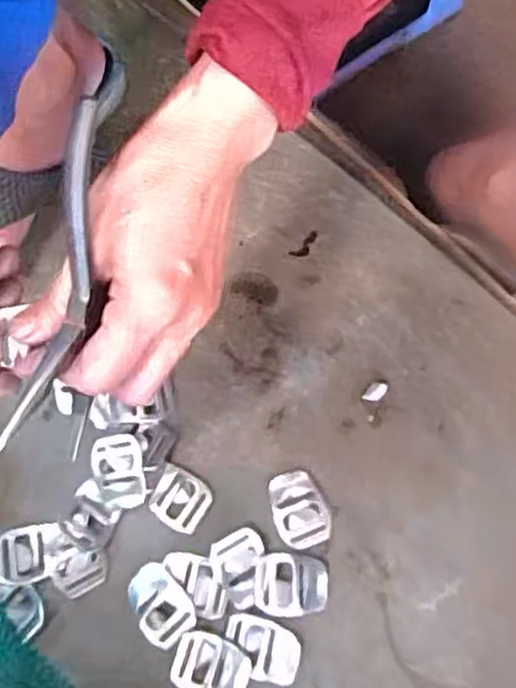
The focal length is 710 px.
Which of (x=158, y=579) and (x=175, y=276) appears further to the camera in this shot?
(x=158, y=579)

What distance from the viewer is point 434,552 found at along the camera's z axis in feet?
1.386

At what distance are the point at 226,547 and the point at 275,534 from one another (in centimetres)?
2.9

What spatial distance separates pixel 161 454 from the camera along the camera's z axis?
421 mm

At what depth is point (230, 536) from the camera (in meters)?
0.411

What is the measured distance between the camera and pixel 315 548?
0.420 metres

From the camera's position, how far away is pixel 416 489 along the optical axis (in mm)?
429

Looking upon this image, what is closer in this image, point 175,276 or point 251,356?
point 175,276

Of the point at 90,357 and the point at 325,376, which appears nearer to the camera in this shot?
the point at 90,357

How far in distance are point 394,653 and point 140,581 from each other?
138mm

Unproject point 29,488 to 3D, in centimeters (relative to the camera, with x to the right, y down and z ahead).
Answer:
(-13.3, 8.2, 42.7)

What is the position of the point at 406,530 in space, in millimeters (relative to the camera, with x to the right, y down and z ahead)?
(81, 101, 425)

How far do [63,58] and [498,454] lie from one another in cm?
34.1

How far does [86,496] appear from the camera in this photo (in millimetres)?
415

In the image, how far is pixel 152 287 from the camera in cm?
26.6

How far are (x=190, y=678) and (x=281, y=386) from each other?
0.158 metres

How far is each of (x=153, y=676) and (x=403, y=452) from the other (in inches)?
7.09

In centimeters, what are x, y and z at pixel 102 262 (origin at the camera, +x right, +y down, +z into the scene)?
(-6.2, -3.3, 27.9)

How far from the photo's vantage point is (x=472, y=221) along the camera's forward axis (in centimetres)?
52.7

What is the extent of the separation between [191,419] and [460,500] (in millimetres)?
159

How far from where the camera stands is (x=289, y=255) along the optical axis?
45.9cm
